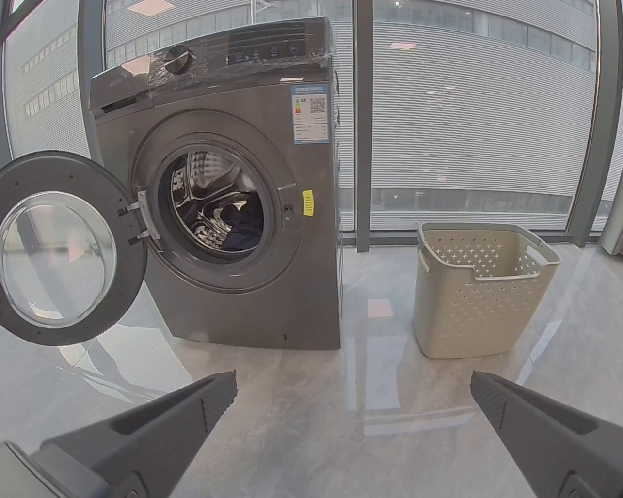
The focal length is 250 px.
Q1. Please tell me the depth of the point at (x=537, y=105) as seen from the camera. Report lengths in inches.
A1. Maybe 34.4 in.

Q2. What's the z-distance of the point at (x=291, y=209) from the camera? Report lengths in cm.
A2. Maybe 53.9 cm.

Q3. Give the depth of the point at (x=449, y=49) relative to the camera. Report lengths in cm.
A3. I'd estimate 83.7 cm.

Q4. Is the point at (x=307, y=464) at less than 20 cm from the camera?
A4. No.

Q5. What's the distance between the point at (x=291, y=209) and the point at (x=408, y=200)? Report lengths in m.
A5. Close to 0.936 m.

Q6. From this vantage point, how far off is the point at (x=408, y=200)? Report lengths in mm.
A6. Its depth is about 1266 mm.

